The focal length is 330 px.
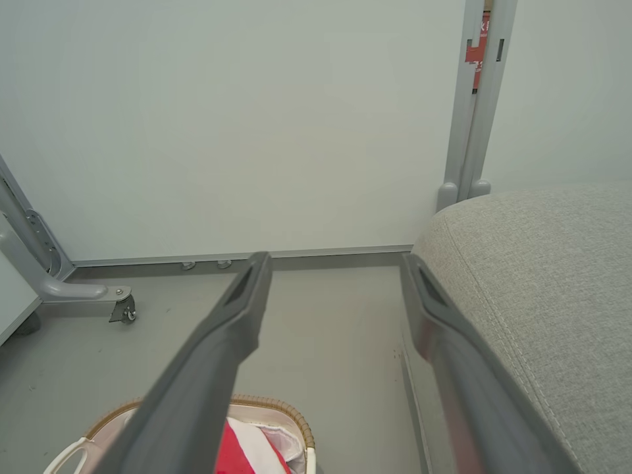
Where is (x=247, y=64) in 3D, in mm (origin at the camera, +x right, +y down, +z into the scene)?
(-125, -316, 611)

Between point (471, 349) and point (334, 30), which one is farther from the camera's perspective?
point (334, 30)

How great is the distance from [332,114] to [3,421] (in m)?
0.895

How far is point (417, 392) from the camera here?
403 millimetres

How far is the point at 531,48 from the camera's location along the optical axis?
0.564 m

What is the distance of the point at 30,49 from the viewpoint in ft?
2.015

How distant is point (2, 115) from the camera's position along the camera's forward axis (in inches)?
27.04

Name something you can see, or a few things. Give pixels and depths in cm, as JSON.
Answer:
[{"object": "basket", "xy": [284, 411], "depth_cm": 40.8}]

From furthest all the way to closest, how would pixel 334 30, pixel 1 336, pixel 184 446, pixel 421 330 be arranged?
pixel 1 336
pixel 334 30
pixel 421 330
pixel 184 446

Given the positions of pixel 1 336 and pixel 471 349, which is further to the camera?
pixel 1 336

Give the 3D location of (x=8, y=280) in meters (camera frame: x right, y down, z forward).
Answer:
(-0.685, 0.095, 0.696)

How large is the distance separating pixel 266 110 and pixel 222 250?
368 millimetres

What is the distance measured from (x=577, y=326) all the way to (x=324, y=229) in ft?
1.946

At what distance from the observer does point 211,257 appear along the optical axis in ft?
2.812

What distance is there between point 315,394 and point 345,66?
610 mm

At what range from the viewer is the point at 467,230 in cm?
37.3

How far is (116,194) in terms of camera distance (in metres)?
0.772

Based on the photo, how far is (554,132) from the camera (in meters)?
0.635
